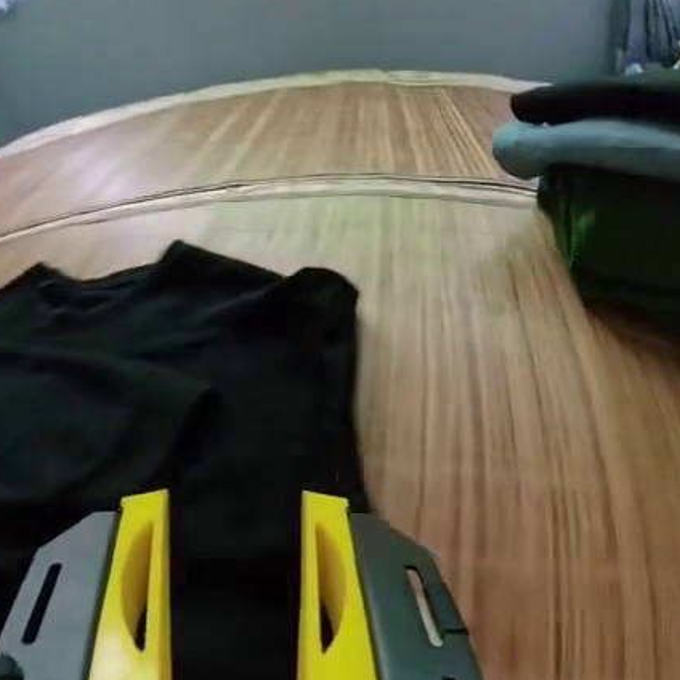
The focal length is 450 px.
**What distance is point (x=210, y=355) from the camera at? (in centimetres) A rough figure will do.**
About 40cm

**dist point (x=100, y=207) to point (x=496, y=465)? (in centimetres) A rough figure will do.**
About 74cm

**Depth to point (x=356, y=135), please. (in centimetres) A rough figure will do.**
About 85cm

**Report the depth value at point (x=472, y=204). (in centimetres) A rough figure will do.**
About 62cm

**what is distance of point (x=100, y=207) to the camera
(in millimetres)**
About 726mm

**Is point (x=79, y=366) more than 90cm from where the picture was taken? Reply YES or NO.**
NO

